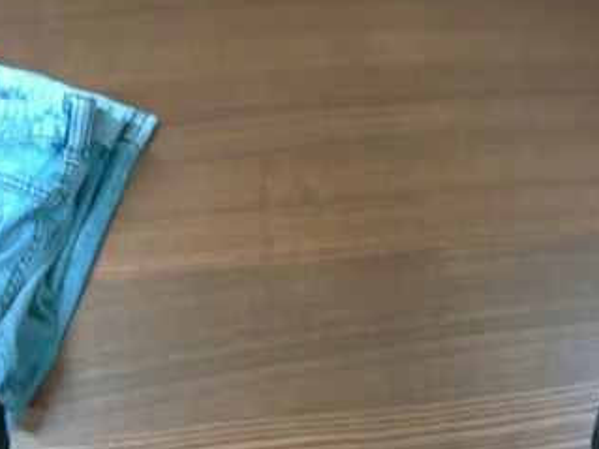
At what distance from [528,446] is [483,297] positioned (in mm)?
117

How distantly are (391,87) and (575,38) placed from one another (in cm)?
22.9

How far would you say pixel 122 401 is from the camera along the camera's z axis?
0.442 m

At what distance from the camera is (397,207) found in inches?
21.07

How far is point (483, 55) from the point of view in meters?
0.625

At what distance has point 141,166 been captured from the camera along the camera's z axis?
0.526 meters

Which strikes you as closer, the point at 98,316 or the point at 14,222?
the point at 14,222

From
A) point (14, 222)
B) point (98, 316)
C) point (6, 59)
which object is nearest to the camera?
point (14, 222)

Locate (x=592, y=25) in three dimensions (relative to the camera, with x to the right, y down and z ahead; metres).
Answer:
(0.326, -0.222, 0.662)

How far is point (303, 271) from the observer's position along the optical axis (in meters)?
0.499

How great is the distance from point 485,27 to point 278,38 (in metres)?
0.225

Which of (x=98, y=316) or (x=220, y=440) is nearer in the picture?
(x=220, y=440)

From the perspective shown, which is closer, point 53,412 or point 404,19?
point 53,412

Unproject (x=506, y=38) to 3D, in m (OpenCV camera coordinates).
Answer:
(0.220, -0.198, 0.637)

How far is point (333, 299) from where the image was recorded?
0.492 m

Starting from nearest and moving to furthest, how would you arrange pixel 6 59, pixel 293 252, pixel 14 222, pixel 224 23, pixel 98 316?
pixel 14 222, pixel 98 316, pixel 293 252, pixel 6 59, pixel 224 23

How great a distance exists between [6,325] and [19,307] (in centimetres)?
1.6

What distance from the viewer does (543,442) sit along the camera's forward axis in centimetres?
46.1

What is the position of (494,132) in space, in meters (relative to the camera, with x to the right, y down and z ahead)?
(0.189, -0.089, 0.582)

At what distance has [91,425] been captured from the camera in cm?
43.2

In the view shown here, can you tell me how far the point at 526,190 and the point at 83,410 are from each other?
41.4cm

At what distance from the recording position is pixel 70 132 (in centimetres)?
44.4

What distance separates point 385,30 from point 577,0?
0.239 meters
